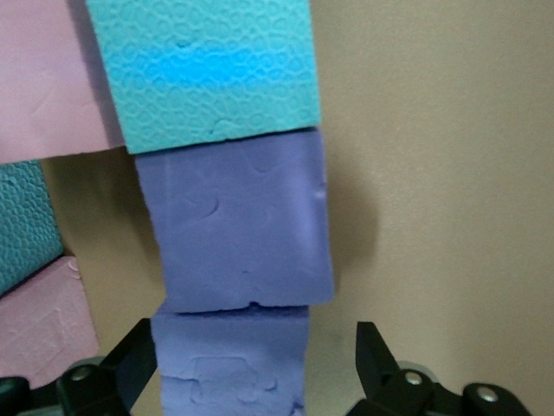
Along the viewing direction, how far away is the surface at x=69, y=182?
Around 16.5 cm
Is it the case that the surface at x=173, y=184 lies farther from the camera than the surface at x=417, y=159? (Y/N)
N
Can you tell how far the surface at x=164, y=138 is from the camera?
Around 9.9 cm
